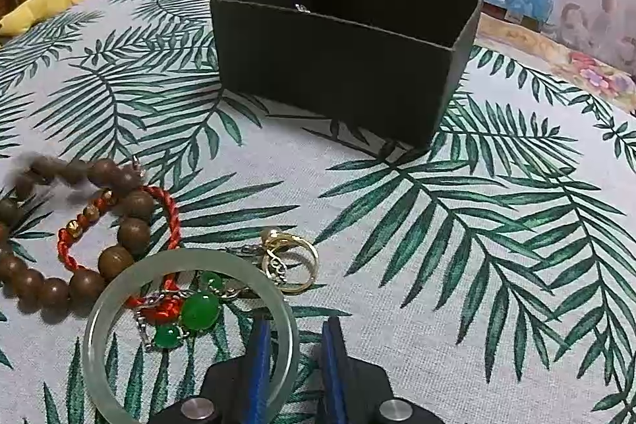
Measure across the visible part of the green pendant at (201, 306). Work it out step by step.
Physical span ≈ 1.4 cm
Endpoints: (195, 331), (205, 291)
Span in the image = √((205 − 195)² + (331 − 291)²) = 41 px
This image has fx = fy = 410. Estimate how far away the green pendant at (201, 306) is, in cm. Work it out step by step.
Depth = focal length × physical span / span in the image = 410 × 1.4 / 41 = 14.0 cm
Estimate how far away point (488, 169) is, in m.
0.184
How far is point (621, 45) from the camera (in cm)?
129.8
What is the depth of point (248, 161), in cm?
18.6
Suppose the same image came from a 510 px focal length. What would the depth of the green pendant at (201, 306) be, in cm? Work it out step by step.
Depth = focal length × physical span / span in the image = 510 × 1.4 / 41 = 17.4 cm
